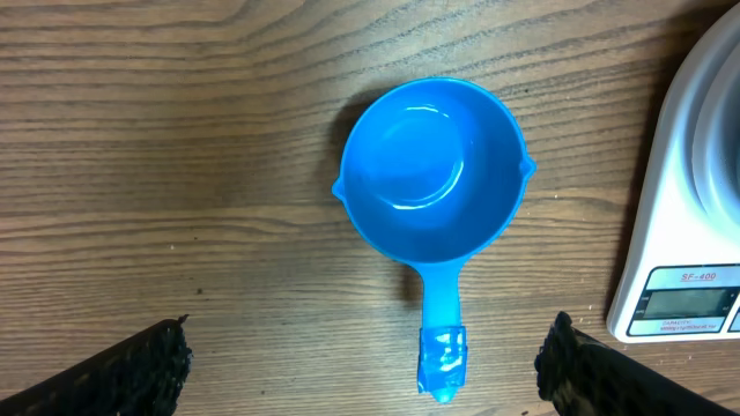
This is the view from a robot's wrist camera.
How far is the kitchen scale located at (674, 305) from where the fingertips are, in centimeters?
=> ~25 cm.
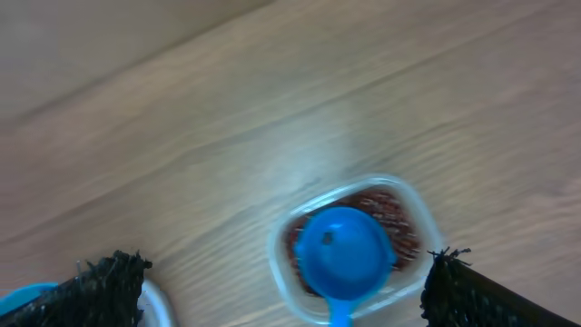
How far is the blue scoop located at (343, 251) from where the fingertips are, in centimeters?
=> ~23 cm.
